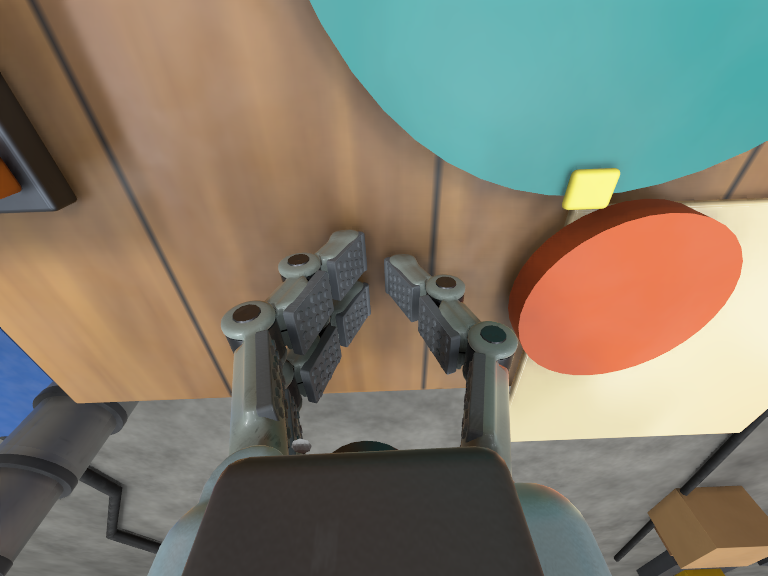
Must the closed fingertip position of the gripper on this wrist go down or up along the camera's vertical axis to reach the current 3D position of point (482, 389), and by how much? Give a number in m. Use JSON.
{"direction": "down", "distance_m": 0.032}

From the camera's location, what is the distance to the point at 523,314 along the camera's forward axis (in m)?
0.142

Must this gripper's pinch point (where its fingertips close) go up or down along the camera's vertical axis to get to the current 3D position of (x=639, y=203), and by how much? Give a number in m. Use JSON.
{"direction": "up", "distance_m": 0.027}

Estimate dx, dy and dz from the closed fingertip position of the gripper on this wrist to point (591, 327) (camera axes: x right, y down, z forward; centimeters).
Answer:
(9.9, 2.4, 0.2)

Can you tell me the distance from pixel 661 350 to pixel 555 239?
0.286ft

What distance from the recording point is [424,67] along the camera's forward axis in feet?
0.298

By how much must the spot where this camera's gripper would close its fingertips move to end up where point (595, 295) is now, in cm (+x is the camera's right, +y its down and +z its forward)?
(9.3, 0.9, -0.9)

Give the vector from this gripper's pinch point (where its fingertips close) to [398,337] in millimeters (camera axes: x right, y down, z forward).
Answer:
(11, 32, 29)

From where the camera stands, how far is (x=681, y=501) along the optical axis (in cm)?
226.8

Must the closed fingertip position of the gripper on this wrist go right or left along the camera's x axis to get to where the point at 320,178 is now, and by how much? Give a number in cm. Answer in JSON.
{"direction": "left", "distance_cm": 2.1}

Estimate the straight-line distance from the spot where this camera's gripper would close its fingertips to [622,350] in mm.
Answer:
126

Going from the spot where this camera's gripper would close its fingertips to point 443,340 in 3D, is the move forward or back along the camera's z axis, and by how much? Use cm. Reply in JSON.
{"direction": "back", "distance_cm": 4.2}

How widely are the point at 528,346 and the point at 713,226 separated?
8.1 cm

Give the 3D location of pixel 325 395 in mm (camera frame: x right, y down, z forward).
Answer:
(-287, 527, 1569)

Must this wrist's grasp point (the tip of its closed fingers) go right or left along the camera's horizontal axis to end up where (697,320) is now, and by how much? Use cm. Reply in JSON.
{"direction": "right", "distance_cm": 14.7}

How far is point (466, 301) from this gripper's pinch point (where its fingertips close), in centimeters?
4.9

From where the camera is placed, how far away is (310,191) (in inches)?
4.96

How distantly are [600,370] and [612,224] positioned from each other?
8.6 centimetres

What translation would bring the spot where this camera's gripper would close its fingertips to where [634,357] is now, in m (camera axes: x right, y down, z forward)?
(0.129, 0.040, 0.015)

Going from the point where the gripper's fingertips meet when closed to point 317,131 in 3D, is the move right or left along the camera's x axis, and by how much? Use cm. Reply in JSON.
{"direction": "left", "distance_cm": 2.0}
